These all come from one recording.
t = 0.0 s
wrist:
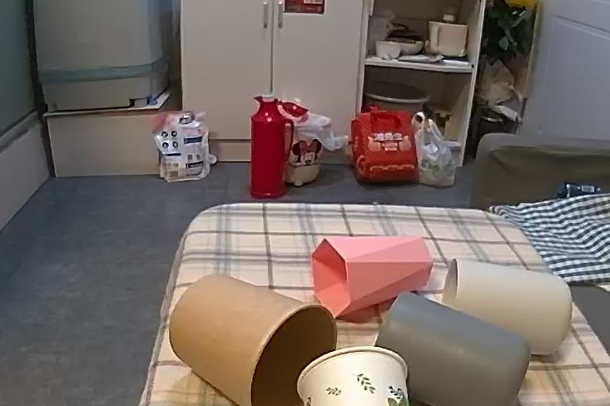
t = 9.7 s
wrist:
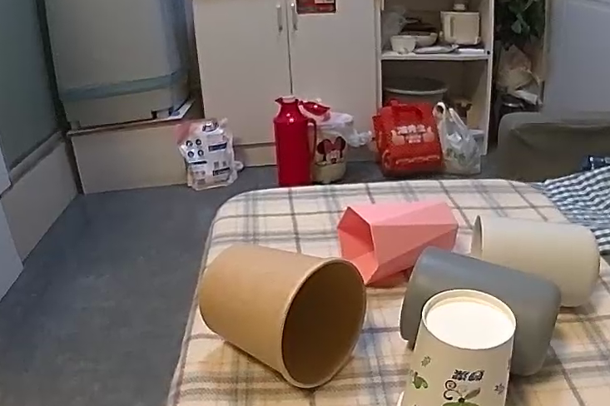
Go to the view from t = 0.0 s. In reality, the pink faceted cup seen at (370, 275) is 66 mm wide.
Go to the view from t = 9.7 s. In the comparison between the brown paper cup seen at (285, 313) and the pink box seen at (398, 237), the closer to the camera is the brown paper cup.
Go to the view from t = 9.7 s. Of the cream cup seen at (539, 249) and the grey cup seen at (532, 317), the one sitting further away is the cream cup.
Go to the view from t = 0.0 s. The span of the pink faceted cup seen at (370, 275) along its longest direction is 108 mm.
